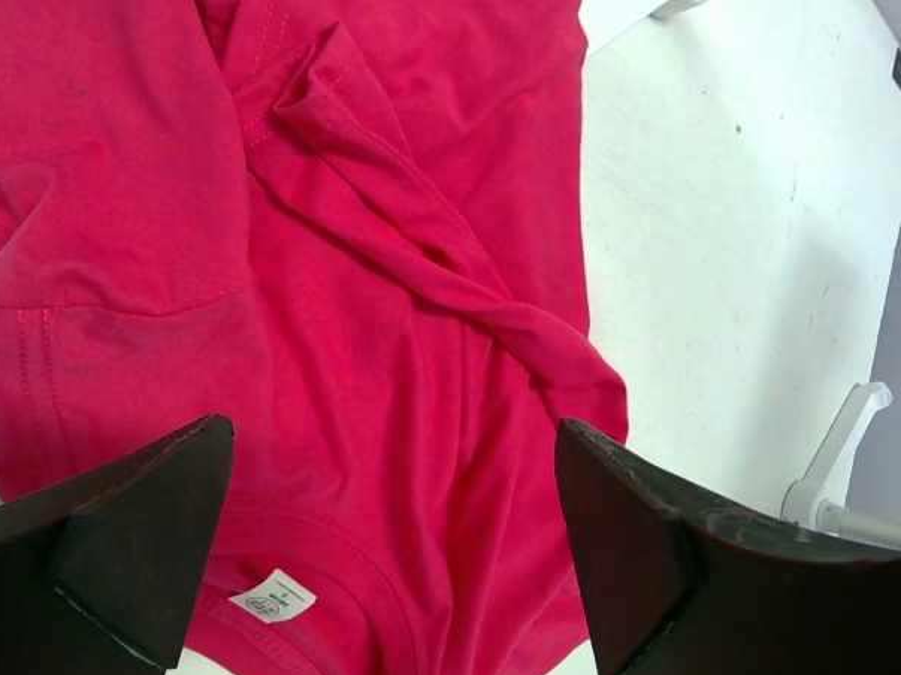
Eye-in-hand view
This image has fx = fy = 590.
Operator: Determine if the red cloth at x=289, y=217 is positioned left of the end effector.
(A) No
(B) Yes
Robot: (B) Yes
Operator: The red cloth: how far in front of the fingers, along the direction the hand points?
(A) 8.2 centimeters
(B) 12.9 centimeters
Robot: (B) 12.9 centimeters
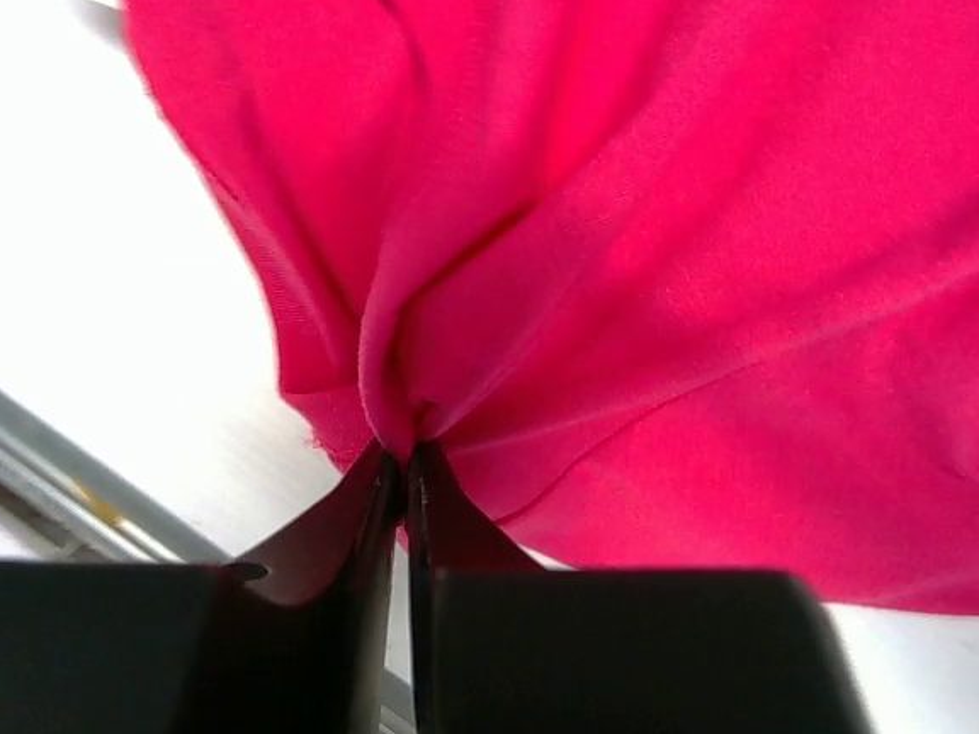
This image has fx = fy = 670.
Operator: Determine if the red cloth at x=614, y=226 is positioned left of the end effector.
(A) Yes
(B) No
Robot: (B) No
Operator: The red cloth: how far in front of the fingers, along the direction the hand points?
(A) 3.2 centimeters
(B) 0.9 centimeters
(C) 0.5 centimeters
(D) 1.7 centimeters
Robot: (A) 3.2 centimeters
